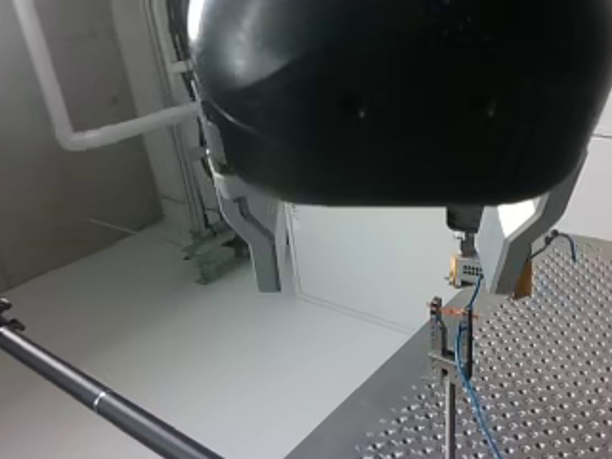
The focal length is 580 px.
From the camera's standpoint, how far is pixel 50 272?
2575 millimetres

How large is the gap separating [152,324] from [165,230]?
0.87m

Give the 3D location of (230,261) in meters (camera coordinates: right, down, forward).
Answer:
(-0.317, 0.133, 2.467)

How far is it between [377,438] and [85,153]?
237.3 cm

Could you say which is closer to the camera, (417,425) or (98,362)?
(417,425)

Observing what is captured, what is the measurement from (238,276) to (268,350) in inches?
21.72

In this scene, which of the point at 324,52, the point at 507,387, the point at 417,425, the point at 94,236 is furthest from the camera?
the point at 94,236

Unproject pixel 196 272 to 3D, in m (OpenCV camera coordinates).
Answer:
(-0.454, 0.179, 2.435)

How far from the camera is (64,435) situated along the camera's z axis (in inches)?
64.24

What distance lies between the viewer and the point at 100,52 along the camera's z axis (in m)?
2.58

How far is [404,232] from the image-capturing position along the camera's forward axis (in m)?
1.71

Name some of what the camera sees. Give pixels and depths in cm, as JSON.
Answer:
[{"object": "clip", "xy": [442, 331], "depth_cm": 43.2}]

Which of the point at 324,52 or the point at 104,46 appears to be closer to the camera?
the point at 324,52

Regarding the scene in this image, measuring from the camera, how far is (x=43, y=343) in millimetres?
2051

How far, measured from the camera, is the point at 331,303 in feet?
6.72

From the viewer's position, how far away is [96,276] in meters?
2.49

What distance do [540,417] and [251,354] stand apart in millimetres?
1401

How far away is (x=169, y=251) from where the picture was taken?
264.7 cm
